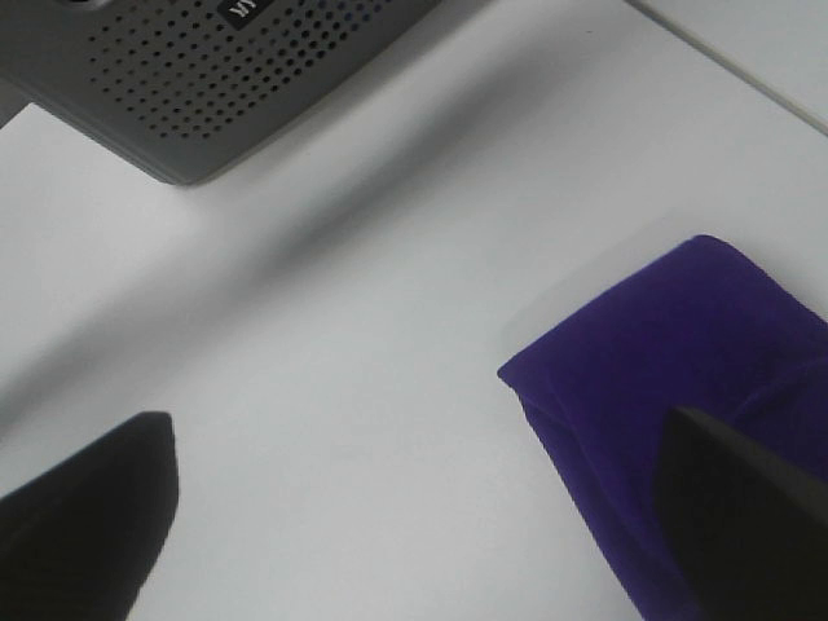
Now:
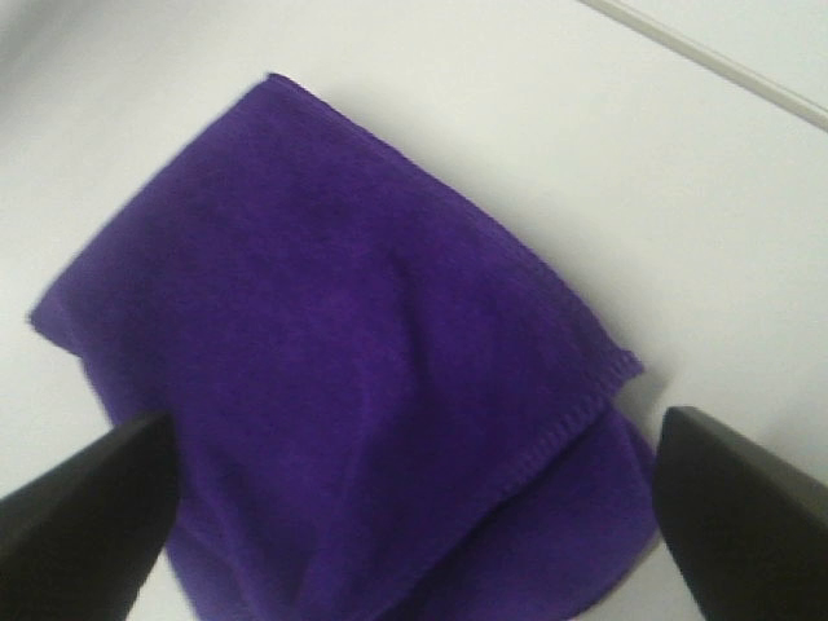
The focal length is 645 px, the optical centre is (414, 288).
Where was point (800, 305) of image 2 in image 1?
out of view
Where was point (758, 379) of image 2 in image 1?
out of view
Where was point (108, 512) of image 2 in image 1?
on the gripper
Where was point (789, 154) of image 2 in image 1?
out of view
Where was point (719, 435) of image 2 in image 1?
on the gripper
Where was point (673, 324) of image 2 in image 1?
out of view
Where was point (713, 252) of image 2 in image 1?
out of view
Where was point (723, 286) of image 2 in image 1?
out of view
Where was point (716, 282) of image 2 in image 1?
out of view
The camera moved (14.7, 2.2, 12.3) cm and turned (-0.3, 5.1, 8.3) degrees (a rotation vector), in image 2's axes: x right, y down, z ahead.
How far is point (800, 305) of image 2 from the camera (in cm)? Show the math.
In image 1: out of view, so can't triangulate
Depth ≈ 19.9 cm
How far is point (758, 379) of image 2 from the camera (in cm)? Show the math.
In image 1: out of view, so can't triangulate
Depth ≈ 19.6 cm
